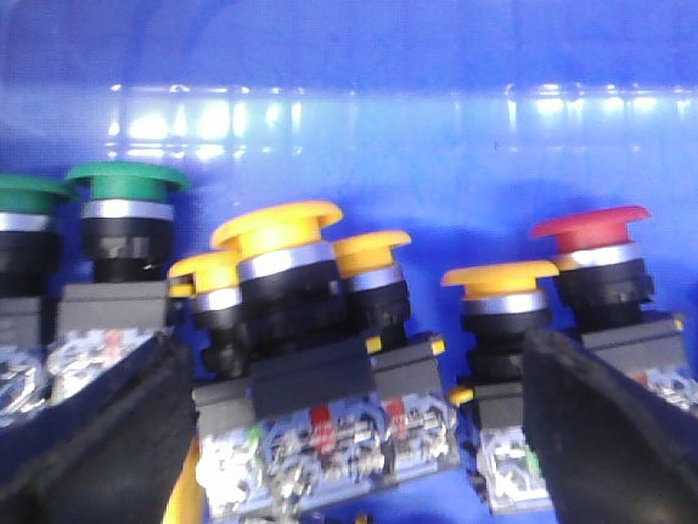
### Could you estimate how far the point at <290, 152> is from the camera? Round it.
23cm.

### Could you estimate how far the point at <270, 80> is from the camera? Round it.
23cm.

### Could you estimate how far the point at <471, 400> is from the camera? Round it.
19cm.

### Could you estimate how far the point at <187, 82> is from the camera? Round it.
23cm.

### Could you estimate how far the point at <225, 339> is from the camera? Round it.
19cm.

### Could you estimate how far the point at <567, 398> is from the camera? Round it.
9cm.

### How long would a straight line from the point at <270, 80> to the point at <567, 398> be? Round it.
17cm.

